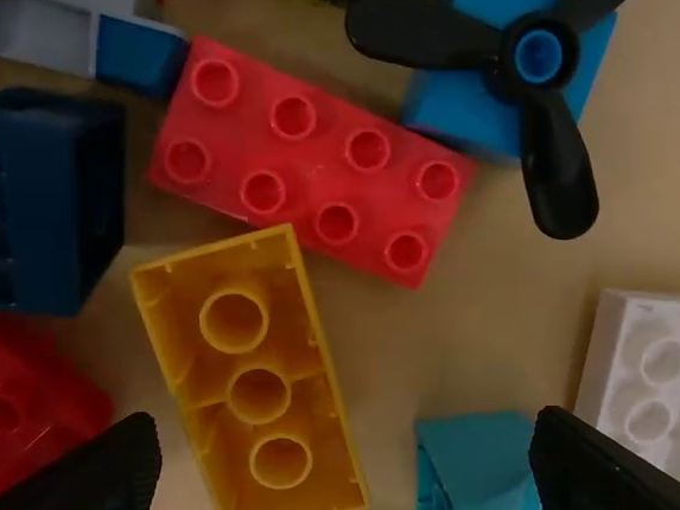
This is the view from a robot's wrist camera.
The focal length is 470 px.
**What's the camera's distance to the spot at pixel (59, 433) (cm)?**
Approximately 9.4 cm

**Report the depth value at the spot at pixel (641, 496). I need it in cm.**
Approximately 6.0 cm

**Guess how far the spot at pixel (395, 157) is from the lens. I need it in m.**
Approximately 0.101 m

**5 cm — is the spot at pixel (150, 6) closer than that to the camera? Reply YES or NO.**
NO

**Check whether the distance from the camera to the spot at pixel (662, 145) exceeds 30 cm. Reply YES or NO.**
NO

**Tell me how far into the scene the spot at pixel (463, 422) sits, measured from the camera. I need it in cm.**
Approximately 12.3 cm

